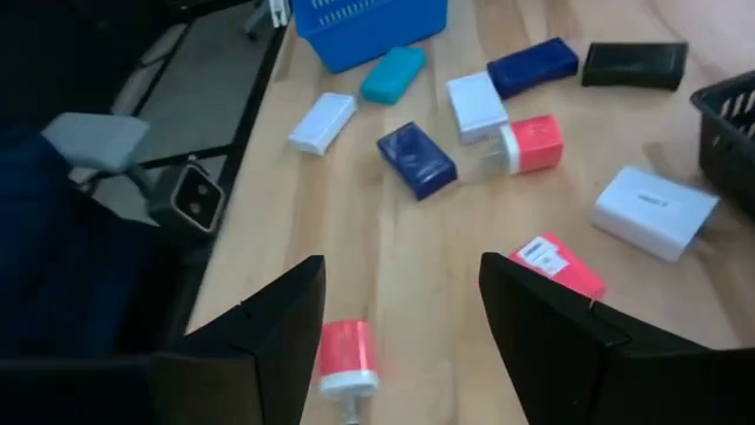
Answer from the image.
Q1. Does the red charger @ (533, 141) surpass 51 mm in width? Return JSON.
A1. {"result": false}

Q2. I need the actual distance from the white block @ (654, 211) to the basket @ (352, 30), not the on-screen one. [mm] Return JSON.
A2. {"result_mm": 288}

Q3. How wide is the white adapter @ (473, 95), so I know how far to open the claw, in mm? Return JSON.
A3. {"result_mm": 34}

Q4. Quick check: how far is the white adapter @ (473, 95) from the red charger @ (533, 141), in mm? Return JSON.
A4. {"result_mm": 77}

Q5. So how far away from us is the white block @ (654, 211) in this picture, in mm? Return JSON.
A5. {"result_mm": 199}

